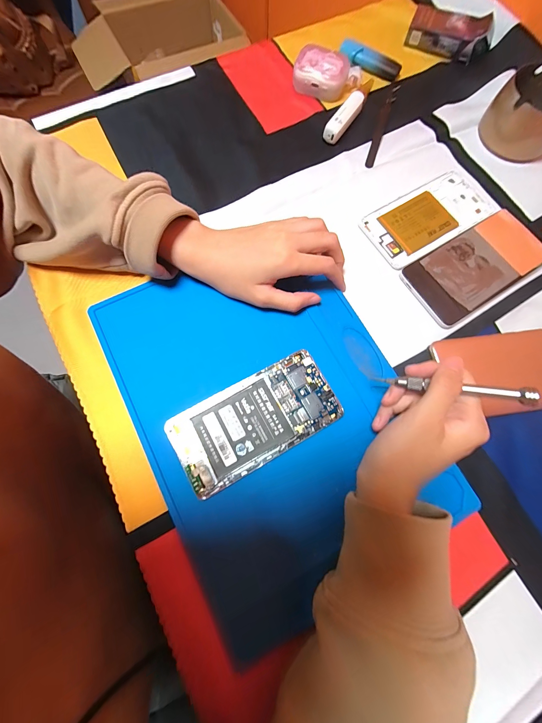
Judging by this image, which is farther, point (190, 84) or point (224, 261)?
point (190, 84)

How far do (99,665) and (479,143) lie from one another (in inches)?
26.96

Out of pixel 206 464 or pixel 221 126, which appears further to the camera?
pixel 221 126

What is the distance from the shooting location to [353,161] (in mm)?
328

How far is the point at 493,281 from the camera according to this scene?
27.9cm

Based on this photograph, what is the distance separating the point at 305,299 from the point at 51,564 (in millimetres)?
338

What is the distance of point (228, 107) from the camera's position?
34.7cm

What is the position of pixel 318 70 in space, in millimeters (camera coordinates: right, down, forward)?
(58, -355, 337)

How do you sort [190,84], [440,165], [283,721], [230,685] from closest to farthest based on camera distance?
[283,721] < [230,685] < [440,165] < [190,84]

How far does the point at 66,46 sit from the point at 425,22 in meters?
0.968

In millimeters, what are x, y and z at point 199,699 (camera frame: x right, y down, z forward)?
(-52, 243, 199)

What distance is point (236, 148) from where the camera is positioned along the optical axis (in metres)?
0.323

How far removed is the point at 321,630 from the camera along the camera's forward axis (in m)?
0.178

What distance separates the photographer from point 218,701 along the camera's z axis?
19.7 cm

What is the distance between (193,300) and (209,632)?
0.278 meters

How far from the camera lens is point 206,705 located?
197mm

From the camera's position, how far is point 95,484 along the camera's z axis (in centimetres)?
35.9

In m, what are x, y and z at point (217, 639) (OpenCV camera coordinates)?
(-0.040, 0.209, 0.207)

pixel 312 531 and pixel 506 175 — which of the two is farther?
pixel 506 175

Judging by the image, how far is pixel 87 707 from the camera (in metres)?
0.211

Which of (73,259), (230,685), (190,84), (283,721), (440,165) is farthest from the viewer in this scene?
(190,84)

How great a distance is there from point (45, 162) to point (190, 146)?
0.162 meters

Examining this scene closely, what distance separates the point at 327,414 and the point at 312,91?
0.400m
